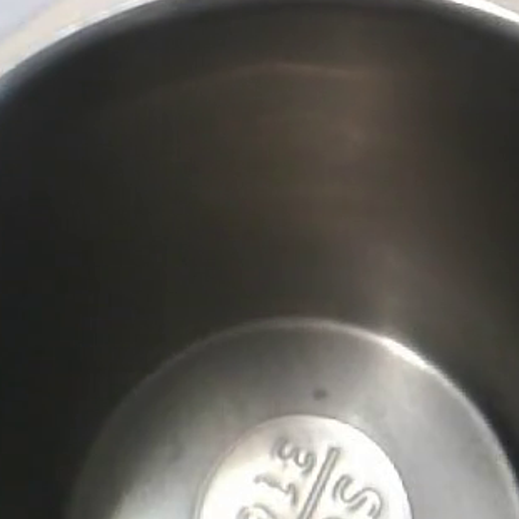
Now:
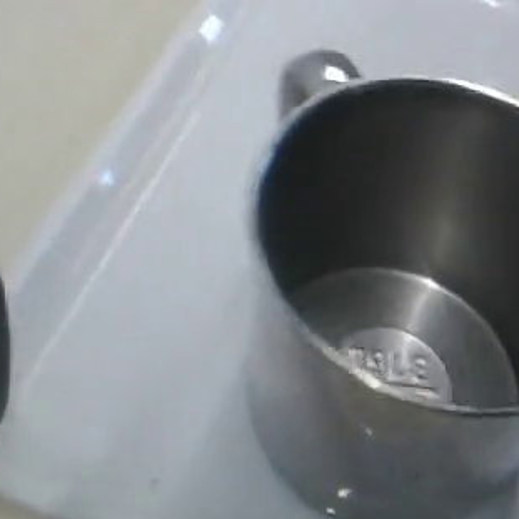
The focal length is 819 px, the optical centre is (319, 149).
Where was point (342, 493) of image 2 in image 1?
out of view
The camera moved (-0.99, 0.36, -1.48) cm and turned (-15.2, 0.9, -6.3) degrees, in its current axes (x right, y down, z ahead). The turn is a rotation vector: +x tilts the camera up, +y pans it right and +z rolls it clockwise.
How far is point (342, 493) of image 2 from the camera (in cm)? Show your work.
In image 1: out of view, so can't triangulate
Estimated depth ≈ 20.7 cm
